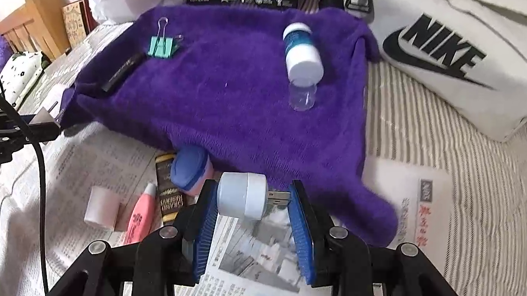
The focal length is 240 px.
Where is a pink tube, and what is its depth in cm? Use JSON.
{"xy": [141, 216], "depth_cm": 16.8}
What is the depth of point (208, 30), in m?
0.328
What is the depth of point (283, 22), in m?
0.288
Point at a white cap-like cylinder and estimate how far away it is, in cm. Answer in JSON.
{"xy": [103, 208], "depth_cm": 16.0}
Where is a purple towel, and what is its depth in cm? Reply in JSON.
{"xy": [232, 102], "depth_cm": 24.1}
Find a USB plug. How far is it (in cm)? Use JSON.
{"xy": [244, 195], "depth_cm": 11.0}
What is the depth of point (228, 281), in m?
0.145
